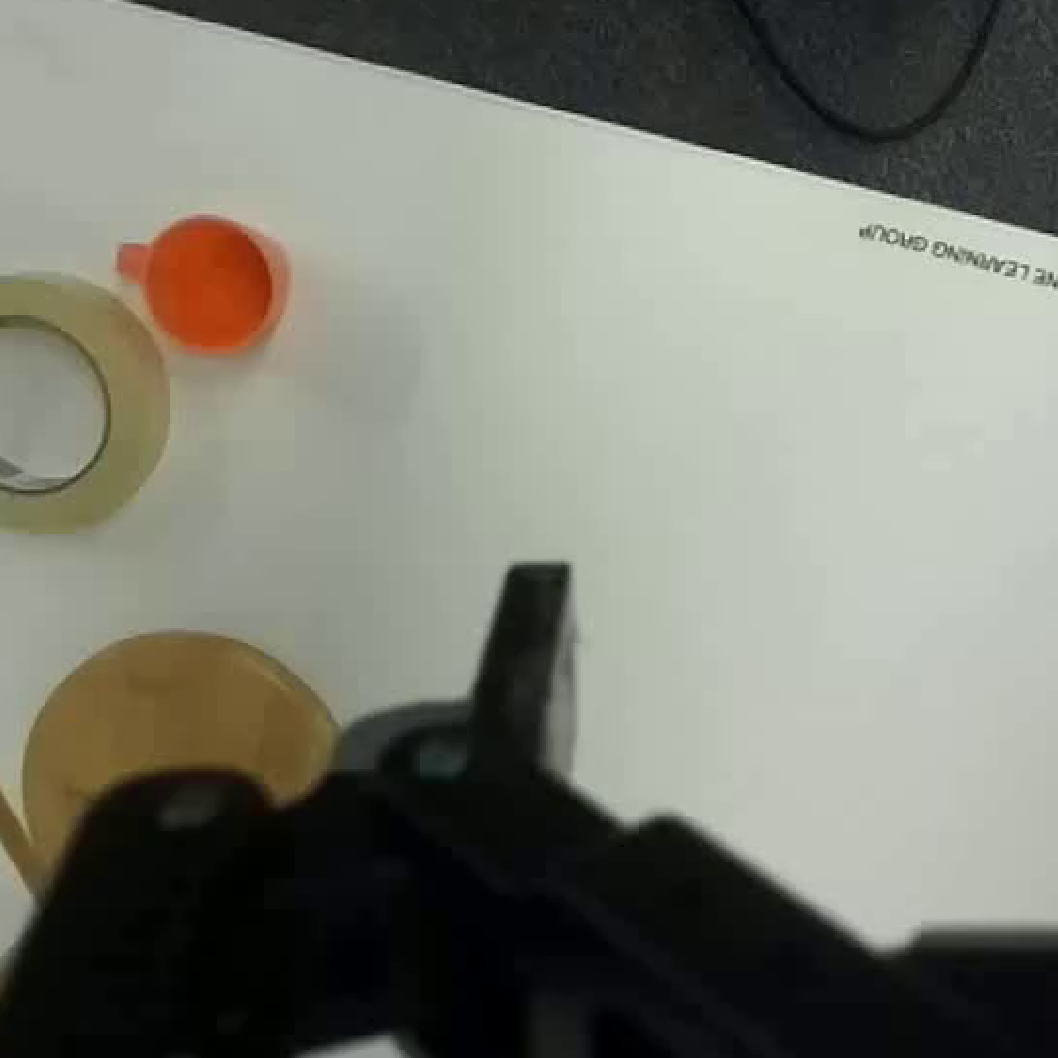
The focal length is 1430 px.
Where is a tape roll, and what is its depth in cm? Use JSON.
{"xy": [57, 304], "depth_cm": 62.3}
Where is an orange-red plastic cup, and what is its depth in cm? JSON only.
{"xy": [206, 270], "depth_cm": 62.4}
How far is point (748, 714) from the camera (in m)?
0.66
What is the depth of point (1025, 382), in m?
0.62
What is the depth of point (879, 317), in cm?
62.2
